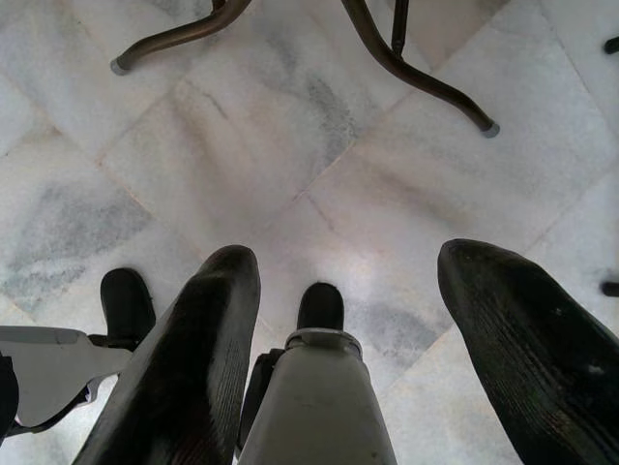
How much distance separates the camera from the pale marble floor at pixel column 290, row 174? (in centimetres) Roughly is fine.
~65 centimetres
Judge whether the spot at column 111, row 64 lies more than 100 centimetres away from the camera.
No
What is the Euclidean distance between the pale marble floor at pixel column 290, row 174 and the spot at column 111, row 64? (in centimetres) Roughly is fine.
~35 centimetres
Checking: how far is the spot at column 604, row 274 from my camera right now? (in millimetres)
~648 millimetres
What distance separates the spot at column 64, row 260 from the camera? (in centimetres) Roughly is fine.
~63 centimetres
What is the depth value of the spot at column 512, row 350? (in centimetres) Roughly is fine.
~7 centimetres
